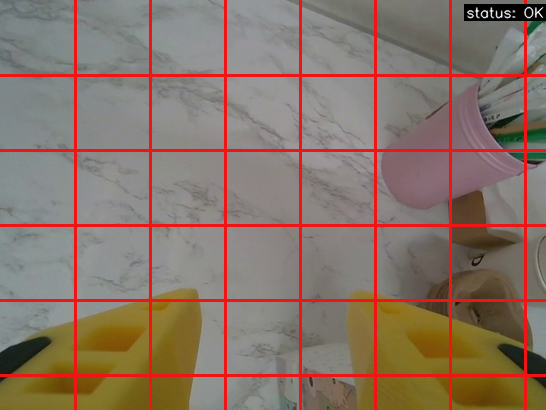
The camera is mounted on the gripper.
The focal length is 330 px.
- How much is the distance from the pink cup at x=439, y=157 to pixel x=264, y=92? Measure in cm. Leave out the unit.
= 23.0
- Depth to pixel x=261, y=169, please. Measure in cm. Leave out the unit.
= 40.4
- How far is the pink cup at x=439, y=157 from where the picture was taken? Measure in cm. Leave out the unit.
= 37.3
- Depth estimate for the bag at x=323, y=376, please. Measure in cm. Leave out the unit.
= 24.8
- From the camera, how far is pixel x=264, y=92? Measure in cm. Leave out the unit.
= 43.9
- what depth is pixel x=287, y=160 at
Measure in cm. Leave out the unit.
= 41.9
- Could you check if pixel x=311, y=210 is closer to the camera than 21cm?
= Nope
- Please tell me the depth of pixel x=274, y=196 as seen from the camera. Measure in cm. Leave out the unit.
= 39.9
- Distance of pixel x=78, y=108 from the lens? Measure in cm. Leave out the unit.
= 35.8
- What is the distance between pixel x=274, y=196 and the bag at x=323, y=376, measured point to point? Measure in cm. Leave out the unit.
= 20.8
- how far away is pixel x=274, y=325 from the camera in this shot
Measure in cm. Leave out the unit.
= 35.4
